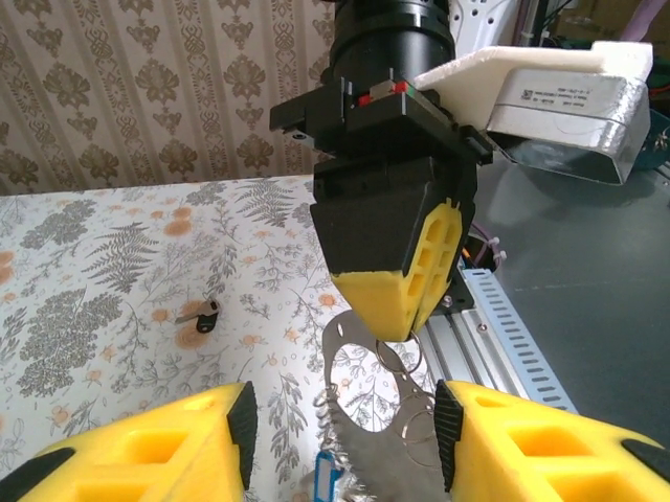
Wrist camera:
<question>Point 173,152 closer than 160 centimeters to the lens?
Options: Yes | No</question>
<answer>Yes</answer>
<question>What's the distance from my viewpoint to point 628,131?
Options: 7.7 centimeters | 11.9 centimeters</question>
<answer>11.9 centimeters</answer>
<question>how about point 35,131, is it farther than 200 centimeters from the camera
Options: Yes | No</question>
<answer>No</answer>
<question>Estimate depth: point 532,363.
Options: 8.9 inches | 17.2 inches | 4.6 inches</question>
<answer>17.2 inches</answer>
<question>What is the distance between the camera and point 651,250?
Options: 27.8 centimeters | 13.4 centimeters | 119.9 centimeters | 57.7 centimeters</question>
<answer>57.7 centimeters</answer>
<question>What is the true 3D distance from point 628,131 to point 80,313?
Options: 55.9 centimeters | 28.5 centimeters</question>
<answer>55.9 centimeters</answer>
